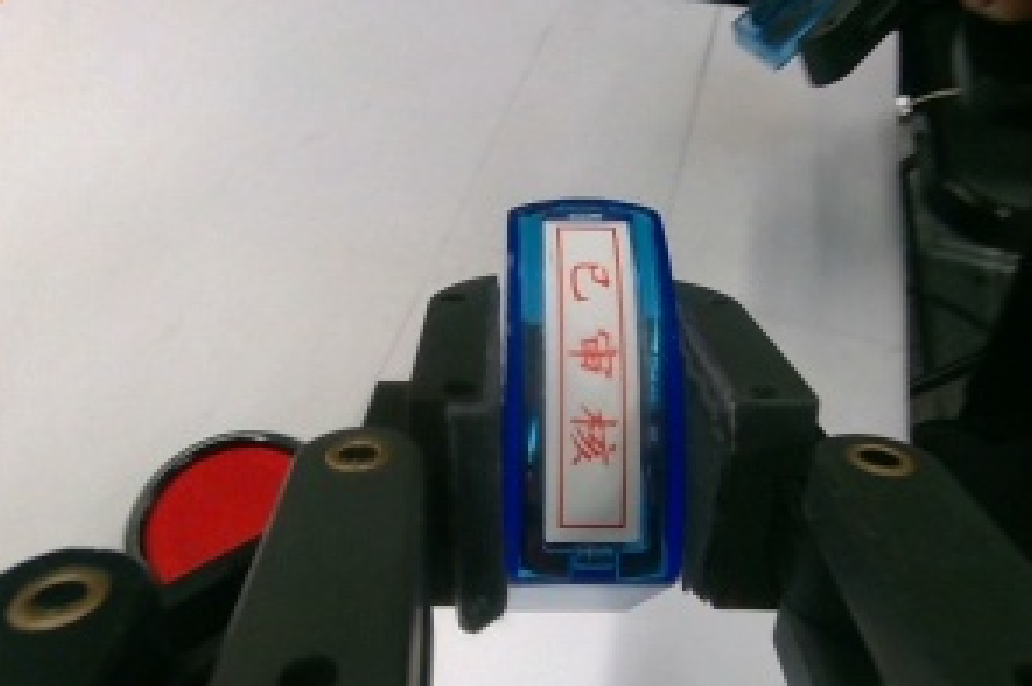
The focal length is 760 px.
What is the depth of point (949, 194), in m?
0.718
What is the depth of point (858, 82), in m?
0.418
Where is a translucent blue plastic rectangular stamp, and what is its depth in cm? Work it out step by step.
Location: (592, 372)
Edge pixels: (594, 201), (594, 589)
Size in the image = 589 - 201 = 388 px
Actual size: about 5.4 cm
Distance from the camera = focal length * actual size / size in the image = 760 * 5.4 / 388 = 10.6 cm
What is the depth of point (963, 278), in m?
1.182
